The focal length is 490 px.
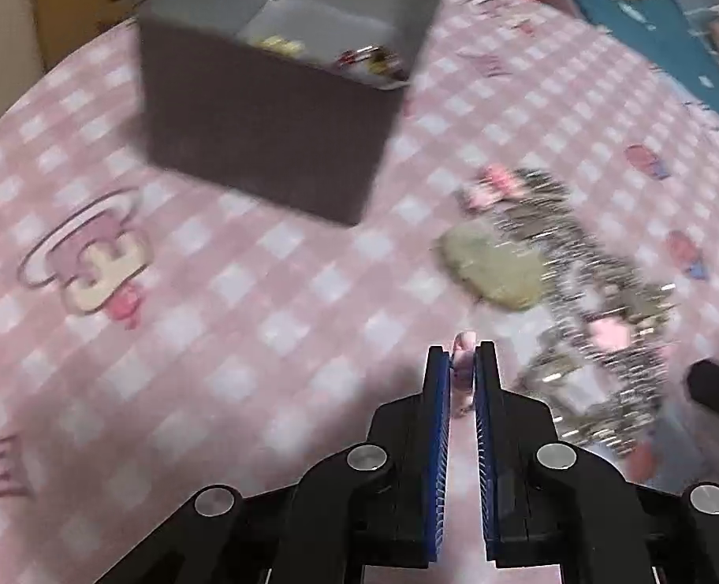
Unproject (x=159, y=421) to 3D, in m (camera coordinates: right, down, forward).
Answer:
(-0.062, 0.040, 0.137)

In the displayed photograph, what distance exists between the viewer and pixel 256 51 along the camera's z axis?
12.3 cm

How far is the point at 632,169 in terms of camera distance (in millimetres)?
238

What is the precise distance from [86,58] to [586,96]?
11.45 inches

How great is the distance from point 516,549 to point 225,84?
0.140 metres

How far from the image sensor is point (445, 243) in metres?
0.184

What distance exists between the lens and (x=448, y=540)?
0.446 ft

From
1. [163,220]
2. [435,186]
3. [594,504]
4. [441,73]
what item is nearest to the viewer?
[594,504]

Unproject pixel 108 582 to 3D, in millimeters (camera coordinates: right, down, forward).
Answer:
(-40, 43, 57)

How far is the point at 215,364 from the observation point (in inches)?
5.87

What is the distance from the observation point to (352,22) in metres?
0.245

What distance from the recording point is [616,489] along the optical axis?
65 millimetres

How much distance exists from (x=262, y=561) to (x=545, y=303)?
0.150 metres

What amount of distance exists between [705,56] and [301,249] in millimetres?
1528

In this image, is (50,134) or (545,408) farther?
(50,134)

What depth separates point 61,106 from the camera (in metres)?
0.181

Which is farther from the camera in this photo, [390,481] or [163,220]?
[163,220]
